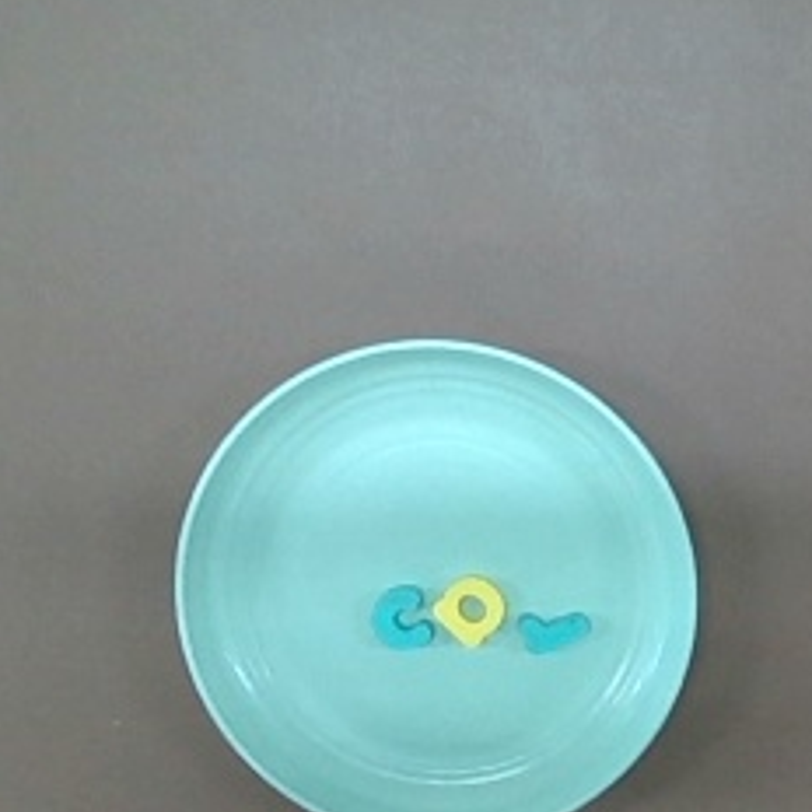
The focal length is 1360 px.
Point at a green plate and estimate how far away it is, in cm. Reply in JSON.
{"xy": [421, 712], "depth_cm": 54.5}
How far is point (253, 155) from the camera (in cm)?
50.2
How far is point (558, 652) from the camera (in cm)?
54.0
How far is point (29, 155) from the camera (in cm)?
50.2
